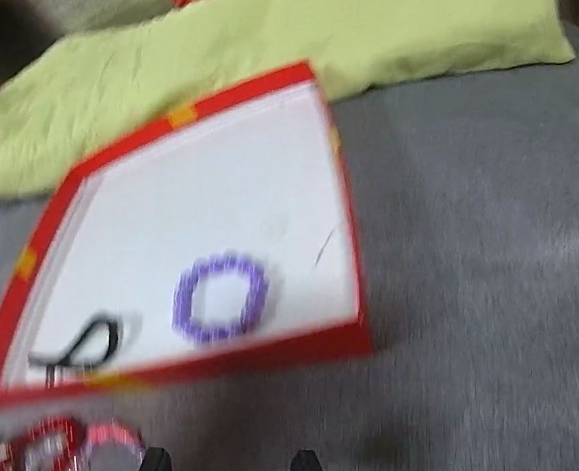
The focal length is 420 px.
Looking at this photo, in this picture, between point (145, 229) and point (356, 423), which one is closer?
point (356, 423)

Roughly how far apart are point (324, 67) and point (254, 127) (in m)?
0.082

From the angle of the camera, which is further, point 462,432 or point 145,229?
point 145,229

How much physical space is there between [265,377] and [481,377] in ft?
0.314

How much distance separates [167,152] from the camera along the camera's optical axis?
1.213 feet

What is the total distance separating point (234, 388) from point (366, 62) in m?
0.280

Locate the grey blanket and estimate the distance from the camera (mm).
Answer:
[523, 347], 154 mm

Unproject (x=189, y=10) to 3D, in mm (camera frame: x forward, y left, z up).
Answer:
(586, 138, 371)

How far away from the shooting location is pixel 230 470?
0.151 m

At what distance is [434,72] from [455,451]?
306 millimetres

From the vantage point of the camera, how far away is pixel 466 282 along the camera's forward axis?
0.610 ft

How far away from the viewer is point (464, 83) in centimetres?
32.3

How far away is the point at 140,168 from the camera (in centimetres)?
37.0

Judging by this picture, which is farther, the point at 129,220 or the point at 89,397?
the point at 129,220

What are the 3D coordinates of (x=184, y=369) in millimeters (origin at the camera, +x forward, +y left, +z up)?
(175, 47, -60)

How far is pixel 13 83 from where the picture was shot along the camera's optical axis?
58.3 cm

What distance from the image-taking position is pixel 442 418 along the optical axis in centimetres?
14.3

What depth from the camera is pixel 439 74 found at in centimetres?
33.7
